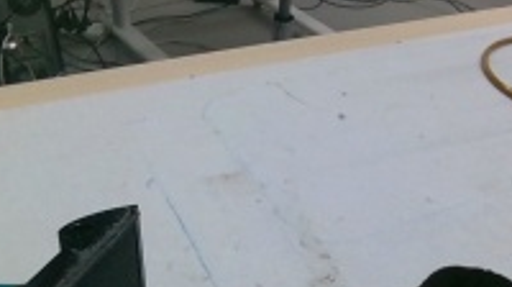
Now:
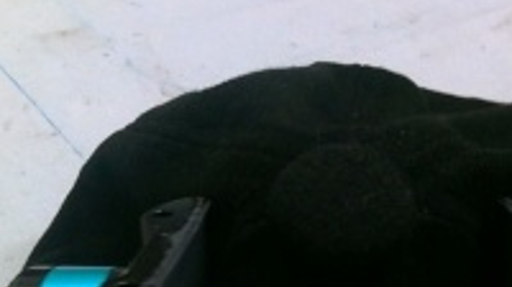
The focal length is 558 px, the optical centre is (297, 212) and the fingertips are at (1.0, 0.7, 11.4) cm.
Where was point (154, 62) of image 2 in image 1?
[299, 211]
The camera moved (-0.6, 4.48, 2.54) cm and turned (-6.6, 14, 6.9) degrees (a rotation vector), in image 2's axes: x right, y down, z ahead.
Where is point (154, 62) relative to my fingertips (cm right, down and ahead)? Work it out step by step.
Same point in image 1: (299, 211)
Lens distortion: small
Without the rotation = (299, 211) rotated by (6.6, -14, -6.9) degrees = (156, 153)
Disparity in y = 153 - 62 = 91 px
Pixels from centre = 153 - 212 = -59 px
Depth = (focal length * move down - pixels from centre * move ahead) / disparity = (558 * 4.48 - (-59) * 2.54) / 91 = (2499.84 - (-149.86)) / 91 = 2649.7 / 91 = 29.1 cm
Right of the camera = (x - centre x) * depth / focal length = (154 - 297) * 29.1 / 558 = -7.5 cm
Down from the camera = (y - centre y) * depth / focal length = (62 - 212) * 29.1 / 558 = -7.8 cm
From the fingertips = (right, down, depth) - fingertips = (-7.5, -7.8, 29.1) - (1.0, 0.7, 11.4) = (-8.5, -8.5, 17.7) cm
Would the fingertips close on that exact spot? no
